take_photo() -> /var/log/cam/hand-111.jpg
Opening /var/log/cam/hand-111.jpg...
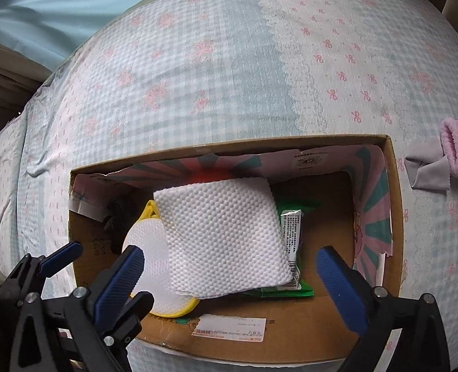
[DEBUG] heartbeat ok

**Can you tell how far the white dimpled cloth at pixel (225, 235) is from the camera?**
about 164 millimetres

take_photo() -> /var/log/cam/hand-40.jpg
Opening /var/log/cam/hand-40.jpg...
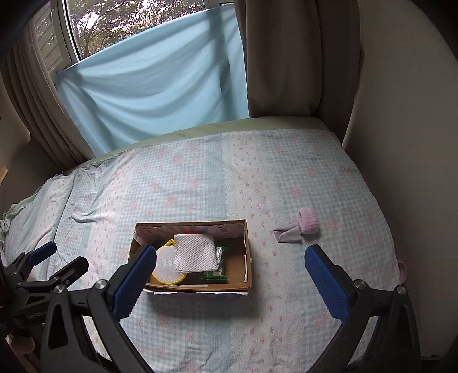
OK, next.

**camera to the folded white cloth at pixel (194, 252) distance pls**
about 423 millimetres

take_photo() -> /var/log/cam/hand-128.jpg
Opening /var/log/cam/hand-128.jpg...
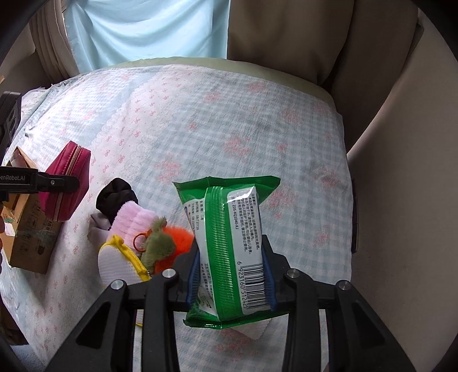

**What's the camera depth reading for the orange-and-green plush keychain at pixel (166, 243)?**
about 153 millimetres

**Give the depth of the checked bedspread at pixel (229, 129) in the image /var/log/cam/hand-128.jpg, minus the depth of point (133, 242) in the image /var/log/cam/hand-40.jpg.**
-126 millimetres

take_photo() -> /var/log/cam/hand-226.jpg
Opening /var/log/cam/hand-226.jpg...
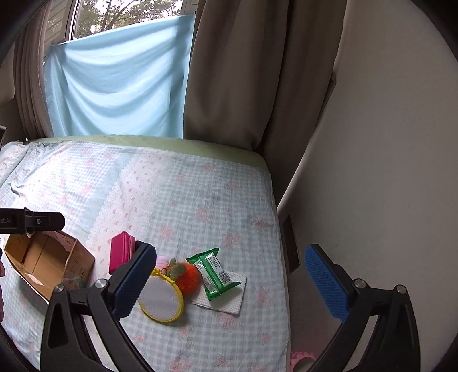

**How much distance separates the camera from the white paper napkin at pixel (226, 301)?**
about 331 millimetres

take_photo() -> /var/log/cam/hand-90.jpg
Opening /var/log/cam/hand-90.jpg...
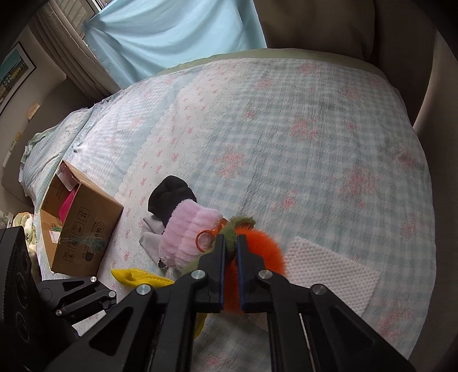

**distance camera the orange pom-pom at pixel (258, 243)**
about 127 millimetres

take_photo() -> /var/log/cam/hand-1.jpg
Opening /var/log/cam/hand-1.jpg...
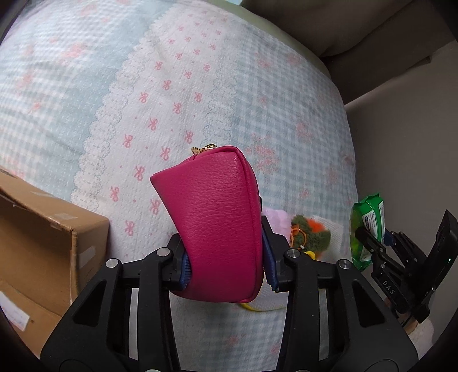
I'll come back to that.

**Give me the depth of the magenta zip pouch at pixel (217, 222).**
about 86 millimetres

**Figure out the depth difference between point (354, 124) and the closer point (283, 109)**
about 256 millimetres

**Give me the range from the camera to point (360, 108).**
about 525 millimetres

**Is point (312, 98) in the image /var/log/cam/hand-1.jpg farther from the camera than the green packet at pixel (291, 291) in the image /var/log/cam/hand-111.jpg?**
yes

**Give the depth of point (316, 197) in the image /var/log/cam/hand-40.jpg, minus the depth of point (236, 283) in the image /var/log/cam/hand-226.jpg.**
193 millimetres

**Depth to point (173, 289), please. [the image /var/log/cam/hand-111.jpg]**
about 170 millimetres

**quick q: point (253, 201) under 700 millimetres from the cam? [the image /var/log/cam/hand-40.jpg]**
yes

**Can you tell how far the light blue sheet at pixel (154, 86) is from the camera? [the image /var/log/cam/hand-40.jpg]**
about 825 millimetres

